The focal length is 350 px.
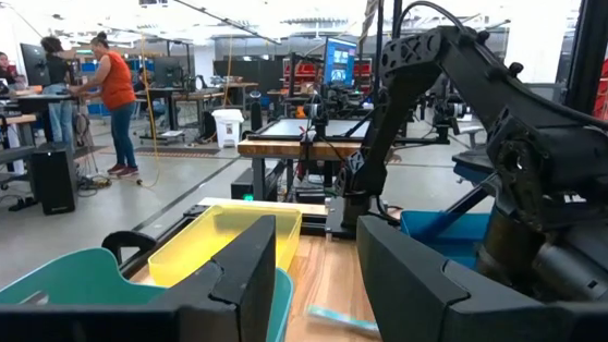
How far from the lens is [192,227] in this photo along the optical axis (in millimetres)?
638

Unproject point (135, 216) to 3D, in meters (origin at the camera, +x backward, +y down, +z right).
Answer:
(-2.975, 0.390, -1.456)

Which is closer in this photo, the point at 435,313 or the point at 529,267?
the point at 435,313

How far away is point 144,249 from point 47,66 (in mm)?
4003

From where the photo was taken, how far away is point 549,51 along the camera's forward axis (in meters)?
4.069

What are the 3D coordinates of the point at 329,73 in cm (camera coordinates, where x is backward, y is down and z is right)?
(-289.5, -79.8, 20.5)

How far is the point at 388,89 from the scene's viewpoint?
531 mm

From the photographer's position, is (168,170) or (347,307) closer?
(347,307)

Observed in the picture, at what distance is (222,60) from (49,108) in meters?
2.707

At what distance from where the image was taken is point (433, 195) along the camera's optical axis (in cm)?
334.2

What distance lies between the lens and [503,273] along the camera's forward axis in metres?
0.326

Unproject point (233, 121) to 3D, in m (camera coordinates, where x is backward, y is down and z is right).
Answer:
(-5.283, -0.748, -1.066)

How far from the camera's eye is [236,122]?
208.03 inches

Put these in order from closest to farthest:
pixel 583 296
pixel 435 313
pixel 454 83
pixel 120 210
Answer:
pixel 435 313, pixel 583 296, pixel 454 83, pixel 120 210

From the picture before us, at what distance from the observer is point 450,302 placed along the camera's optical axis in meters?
0.060

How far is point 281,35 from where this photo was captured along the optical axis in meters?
5.306

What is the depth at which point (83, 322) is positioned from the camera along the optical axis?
0.108 feet

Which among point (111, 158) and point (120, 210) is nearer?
point (120, 210)

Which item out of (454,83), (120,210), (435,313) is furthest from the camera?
(120,210)

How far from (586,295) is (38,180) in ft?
12.296

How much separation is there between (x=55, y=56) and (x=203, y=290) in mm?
4581

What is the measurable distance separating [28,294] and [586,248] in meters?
0.495

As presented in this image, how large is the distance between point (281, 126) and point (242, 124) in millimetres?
3265
